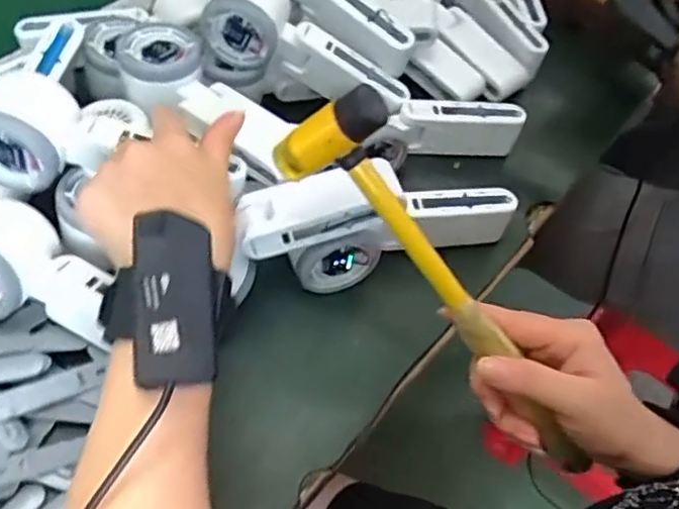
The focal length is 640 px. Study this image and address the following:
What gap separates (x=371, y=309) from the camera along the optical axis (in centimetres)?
44.9

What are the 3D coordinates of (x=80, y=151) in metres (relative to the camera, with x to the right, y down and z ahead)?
(-0.166, -0.066, 0.414)

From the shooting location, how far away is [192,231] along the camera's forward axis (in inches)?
10.84

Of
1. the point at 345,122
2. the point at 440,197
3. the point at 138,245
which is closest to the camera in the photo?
the point at 138,245

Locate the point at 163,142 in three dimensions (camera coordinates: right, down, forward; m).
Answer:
(-0.093, -0.059, 0.340)

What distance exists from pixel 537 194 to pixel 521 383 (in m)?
0.21

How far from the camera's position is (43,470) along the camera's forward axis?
0.35 metres

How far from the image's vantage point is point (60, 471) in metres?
0.35

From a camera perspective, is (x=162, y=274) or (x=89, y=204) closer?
(x=162, y=274)

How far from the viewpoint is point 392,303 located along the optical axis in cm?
44.7

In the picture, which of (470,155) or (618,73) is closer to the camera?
(470,155)

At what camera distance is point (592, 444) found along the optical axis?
357 mm

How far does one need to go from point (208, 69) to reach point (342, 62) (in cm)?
10.3

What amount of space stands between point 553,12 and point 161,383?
0.54 m

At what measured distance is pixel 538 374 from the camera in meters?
0.35

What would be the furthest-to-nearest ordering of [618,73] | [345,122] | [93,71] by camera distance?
[618,73] > [93,71] > [345,122]

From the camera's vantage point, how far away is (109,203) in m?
0.32

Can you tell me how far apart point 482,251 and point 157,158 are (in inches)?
10.14

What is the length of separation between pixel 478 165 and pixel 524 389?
243 millimetres

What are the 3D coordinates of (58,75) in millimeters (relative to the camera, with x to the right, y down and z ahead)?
(-207, -132, 475)

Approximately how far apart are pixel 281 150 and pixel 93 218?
0.327ft

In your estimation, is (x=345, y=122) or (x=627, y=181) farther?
(x=627, y=181)

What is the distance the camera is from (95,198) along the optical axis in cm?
32.2
